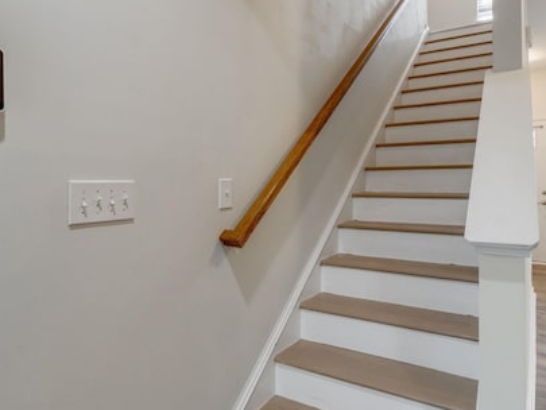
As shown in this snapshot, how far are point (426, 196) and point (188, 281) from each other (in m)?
1.59

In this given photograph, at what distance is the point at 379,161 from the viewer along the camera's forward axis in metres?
2.98

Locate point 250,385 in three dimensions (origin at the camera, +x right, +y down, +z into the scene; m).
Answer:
(-0.09, 0.75, 1.71)

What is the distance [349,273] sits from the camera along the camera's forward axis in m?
2.17

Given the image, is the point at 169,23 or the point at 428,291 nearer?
the point at 169,23

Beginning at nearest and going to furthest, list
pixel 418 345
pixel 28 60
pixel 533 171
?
1. pixel 28 60
2. pixel 533 171
3. pixel 418 345

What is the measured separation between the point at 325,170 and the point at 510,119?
1.07 metres

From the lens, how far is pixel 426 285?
195cm

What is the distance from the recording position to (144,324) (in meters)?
1.28

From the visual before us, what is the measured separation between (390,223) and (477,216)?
133 centimetres

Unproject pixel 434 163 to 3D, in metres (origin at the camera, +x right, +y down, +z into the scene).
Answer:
(1.12, -0.29, 2.73)

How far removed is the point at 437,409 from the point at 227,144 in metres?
1.26

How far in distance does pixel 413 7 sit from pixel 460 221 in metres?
2.74

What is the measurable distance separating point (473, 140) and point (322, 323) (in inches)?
60.9

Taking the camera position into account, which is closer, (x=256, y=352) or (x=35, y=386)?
(x=35, y=386)

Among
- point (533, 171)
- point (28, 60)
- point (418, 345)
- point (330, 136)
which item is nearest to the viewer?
point (28, 60)

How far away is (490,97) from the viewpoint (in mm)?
1565

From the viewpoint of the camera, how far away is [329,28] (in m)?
2.32

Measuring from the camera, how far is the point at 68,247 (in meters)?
1.06

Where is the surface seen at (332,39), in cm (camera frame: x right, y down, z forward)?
(36, -100, 236)

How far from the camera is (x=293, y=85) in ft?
6.51

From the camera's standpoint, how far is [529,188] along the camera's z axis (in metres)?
1.17

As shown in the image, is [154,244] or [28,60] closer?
[28,60]
